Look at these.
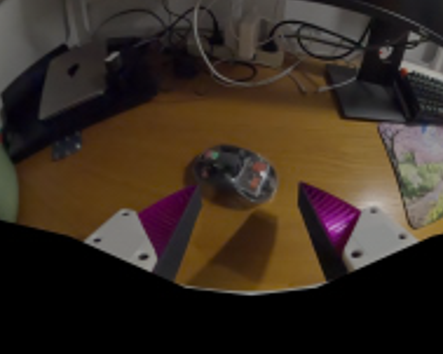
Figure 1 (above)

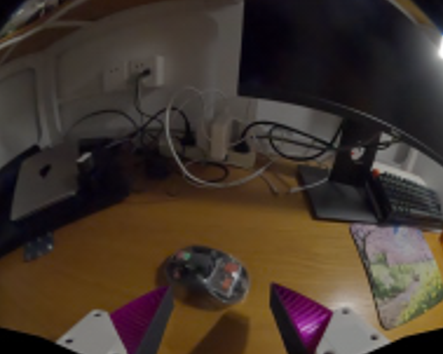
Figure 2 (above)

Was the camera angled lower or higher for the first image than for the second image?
Lower.
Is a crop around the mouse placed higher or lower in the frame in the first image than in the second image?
Higher.
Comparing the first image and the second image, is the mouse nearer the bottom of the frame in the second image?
Yes.
